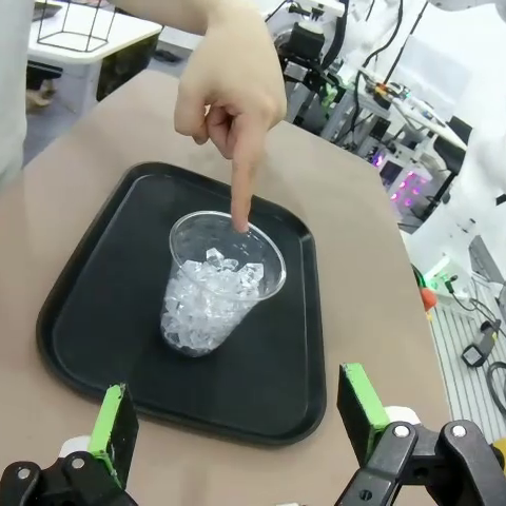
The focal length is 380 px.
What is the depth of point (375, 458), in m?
0.089
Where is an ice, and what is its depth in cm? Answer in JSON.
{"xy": [210, 295], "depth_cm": 27.1}
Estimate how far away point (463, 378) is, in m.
0.649
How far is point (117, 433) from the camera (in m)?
0.111
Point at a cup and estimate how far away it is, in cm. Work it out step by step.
Position in the image: (226, 269)
Opposite edges: (161, 317), (257, 228)
Size in pixels = √((257 - 161)² + (317 - 228)²) = 131 px
Actual size ≈ 11.0 cm
Depth = focal length · actual size / size in pixels = 380 · 11.0 / 131 = 31.9 cm
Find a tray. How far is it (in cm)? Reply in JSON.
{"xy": [256, 390], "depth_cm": 33.8}
